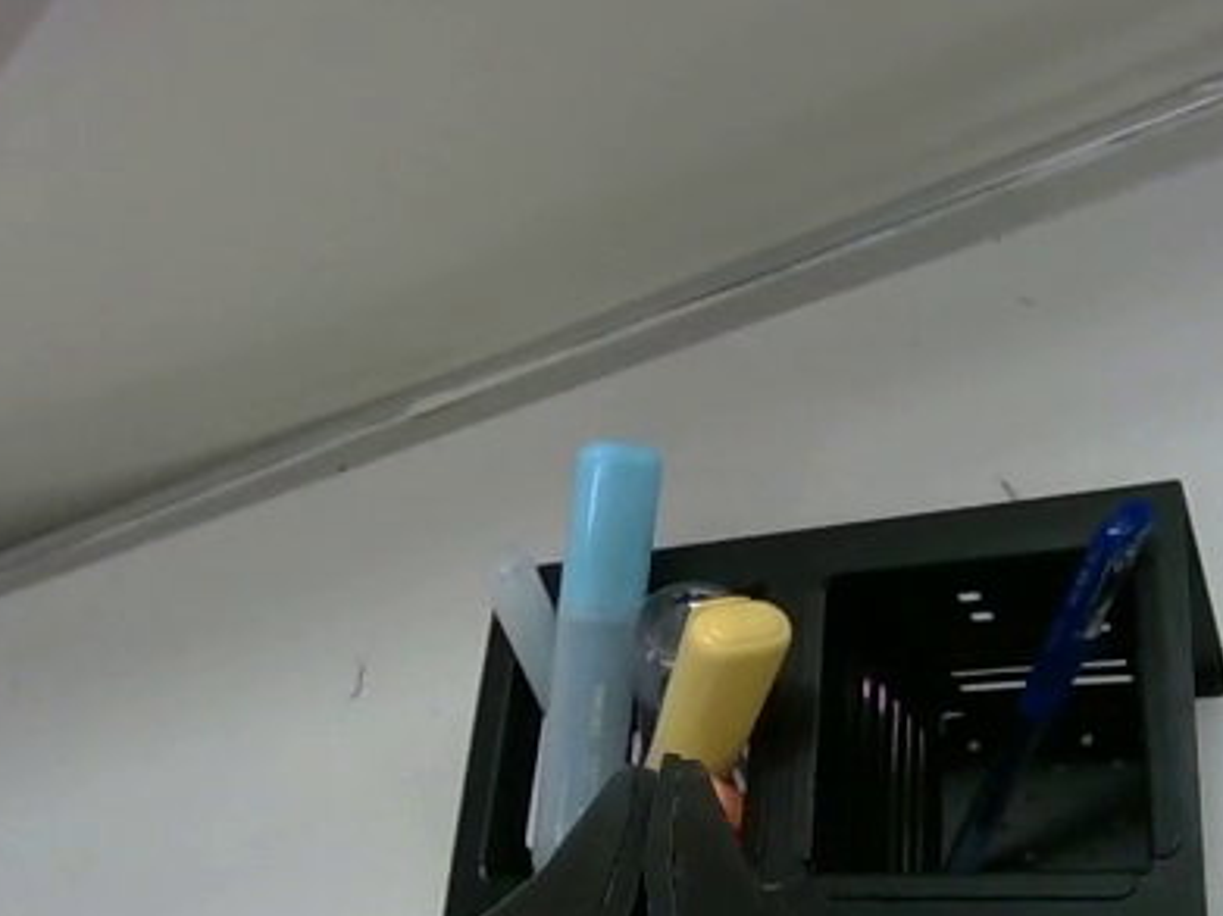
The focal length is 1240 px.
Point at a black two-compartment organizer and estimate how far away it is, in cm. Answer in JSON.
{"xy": [921, 614], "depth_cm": 32.3}
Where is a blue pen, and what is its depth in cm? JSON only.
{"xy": [1121, 536], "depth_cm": 27.1}
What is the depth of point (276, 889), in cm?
52.1
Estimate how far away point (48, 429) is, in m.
0.649
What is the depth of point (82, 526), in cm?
69.7
